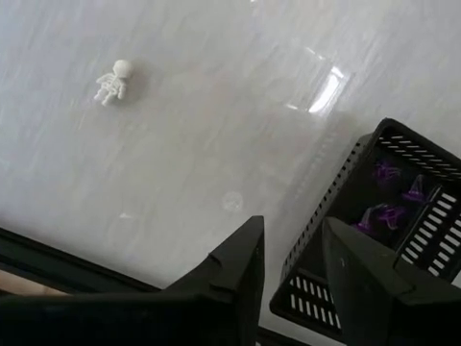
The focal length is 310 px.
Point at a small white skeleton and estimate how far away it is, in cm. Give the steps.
Location: (111, 82)
Opposite edges: (105, 105), (119, 59)
Span in pixels = sqrt((119 - 105)^2 + (105 - 59)^2) = 48 px
Real span: about 3.4 cm
Depth = focal length * real span / span in pixels = 310 * 3.4 / 48 = 22.0 cm
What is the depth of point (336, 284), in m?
0.090
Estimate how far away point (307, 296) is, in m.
0.250
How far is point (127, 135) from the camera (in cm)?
23.6
